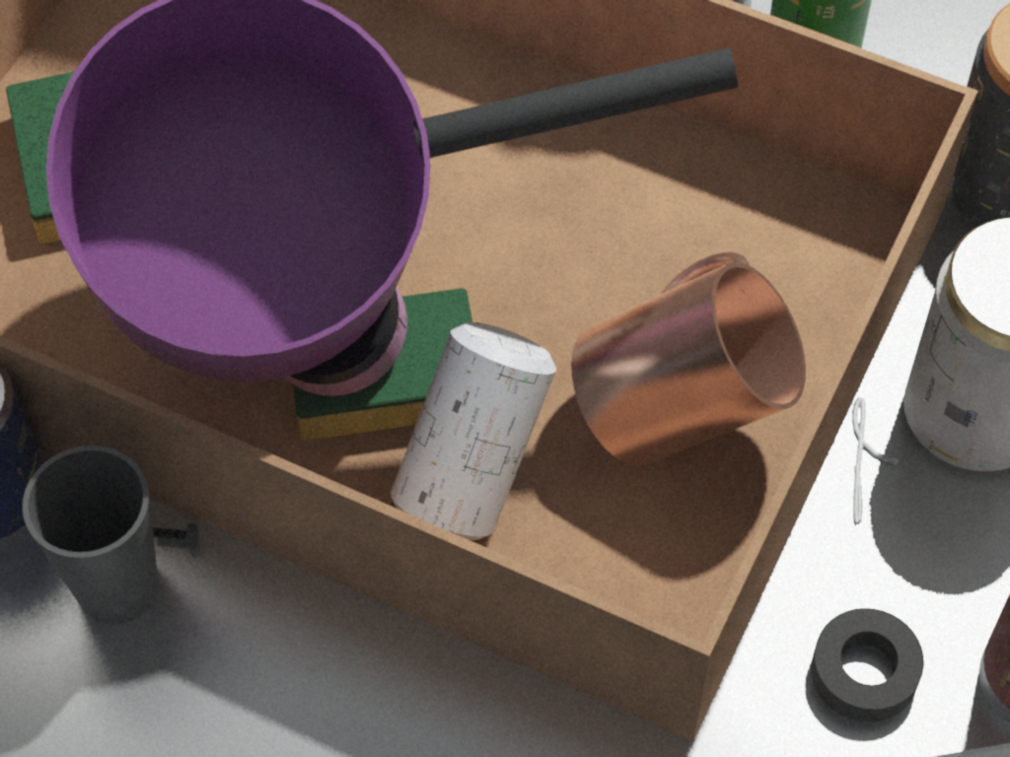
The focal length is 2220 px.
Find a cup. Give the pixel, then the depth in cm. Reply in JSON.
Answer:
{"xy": [92, 518], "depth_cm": 125.6}

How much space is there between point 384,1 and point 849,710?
58.1cm

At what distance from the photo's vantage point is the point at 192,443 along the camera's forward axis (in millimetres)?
1211

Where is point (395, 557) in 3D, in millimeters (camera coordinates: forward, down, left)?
(1212, 98, 60)

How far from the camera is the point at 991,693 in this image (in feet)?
4.045

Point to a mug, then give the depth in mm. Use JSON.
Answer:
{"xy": [683, 365], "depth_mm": 1224}

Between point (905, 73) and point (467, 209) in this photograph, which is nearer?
point (905, 73)

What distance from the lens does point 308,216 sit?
1275 millimetres

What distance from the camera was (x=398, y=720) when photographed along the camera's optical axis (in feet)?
4.065

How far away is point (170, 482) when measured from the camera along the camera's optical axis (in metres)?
1.274

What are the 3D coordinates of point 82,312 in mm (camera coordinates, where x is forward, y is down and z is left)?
(1372, -41, 261)

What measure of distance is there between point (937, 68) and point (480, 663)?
1.704ft

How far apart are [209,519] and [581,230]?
302 millimetres

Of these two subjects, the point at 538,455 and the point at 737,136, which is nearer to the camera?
the point at 538,455

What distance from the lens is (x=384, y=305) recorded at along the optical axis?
49.11 inches

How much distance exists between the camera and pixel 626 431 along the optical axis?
1.259 metres

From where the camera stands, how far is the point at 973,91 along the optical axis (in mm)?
1309

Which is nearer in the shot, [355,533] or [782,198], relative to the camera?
[355,533]

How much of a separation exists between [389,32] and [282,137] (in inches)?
9.00
